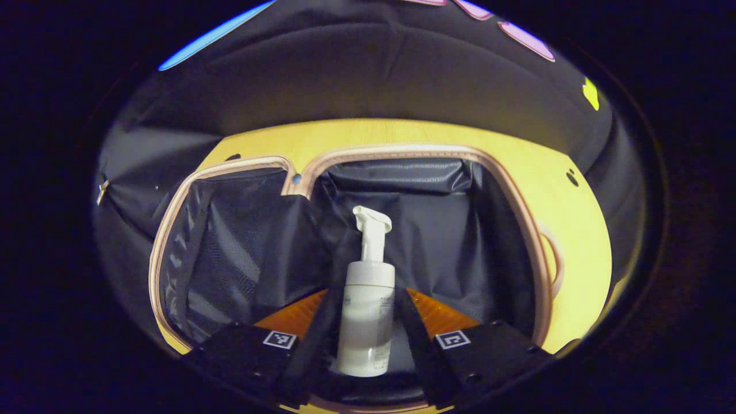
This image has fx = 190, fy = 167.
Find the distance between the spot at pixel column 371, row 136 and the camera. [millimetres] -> 354 millimetres.
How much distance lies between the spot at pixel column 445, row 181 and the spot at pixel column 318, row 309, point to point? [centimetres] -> 20.7 centimetres.
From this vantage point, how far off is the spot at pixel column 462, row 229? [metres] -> 0.207 metres.
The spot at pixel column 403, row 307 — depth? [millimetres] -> 117 millimetres.
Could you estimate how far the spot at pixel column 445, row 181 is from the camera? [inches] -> 8.6 inches.
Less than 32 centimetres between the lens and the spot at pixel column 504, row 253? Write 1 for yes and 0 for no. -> 1
